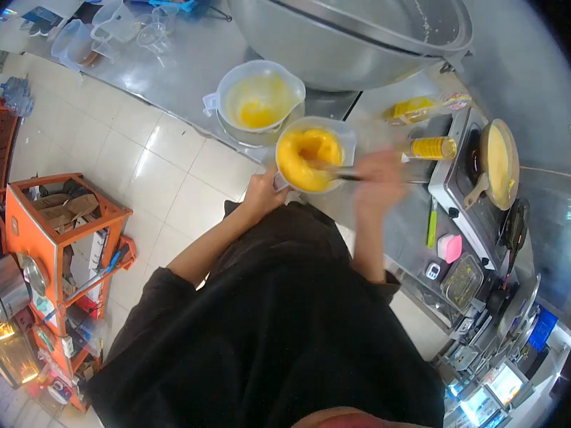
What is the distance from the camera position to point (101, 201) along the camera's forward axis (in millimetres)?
1145

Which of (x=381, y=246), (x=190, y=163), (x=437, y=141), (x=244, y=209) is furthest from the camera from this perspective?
(x=190, y=163)

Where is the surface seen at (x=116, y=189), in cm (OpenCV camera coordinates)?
(-126.1, -19.6, 127.9)

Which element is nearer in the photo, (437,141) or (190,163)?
(437,141)

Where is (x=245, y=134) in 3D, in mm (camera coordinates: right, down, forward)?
(-101, -204, 534)

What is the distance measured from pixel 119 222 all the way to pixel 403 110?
1704 millimetres

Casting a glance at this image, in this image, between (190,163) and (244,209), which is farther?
(190,163)

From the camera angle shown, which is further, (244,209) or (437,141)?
(437,141)

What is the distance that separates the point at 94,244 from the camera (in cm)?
104.0

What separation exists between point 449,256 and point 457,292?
0.335 meters

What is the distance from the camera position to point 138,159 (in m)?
1.277

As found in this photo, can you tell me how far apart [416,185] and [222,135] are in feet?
2.105

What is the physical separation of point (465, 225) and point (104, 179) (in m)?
2.189

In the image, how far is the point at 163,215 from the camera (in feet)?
4.461

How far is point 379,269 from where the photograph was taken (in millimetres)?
332

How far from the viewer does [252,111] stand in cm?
53.4

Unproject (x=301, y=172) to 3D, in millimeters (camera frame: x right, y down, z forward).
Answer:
(31, -81, 424)

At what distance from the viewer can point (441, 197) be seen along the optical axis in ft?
2.018

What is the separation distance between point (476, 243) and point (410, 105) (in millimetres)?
648

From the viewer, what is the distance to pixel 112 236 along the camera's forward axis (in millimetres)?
1208

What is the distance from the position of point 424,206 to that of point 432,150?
0.231 meters

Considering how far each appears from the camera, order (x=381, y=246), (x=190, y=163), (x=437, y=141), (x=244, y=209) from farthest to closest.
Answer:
1. (x=190, y=163)
2. (x=437, y=141)
3. (x=244, y=209)
4. (x=381, y=246)

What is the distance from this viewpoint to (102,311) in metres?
1.270
